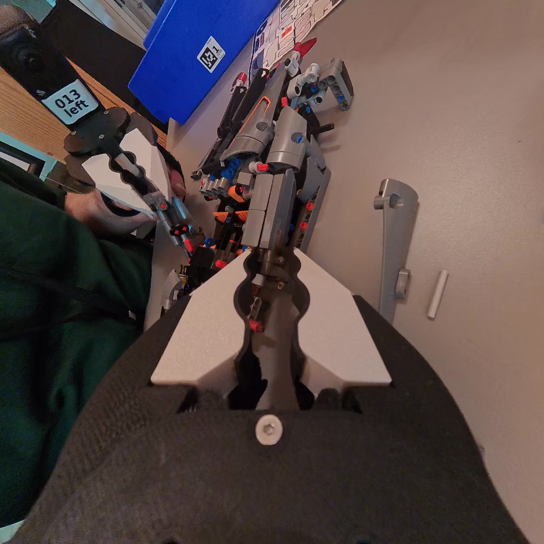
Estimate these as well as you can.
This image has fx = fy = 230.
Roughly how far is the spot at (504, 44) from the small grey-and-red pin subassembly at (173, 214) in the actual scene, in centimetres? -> 24.2 cm
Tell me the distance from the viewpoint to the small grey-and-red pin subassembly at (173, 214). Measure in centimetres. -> 20.2 cm
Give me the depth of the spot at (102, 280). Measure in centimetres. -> 28.6 cm
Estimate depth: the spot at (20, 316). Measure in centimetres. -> 22.4 cm
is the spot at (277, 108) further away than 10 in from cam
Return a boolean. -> False
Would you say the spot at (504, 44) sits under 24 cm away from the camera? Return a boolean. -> True
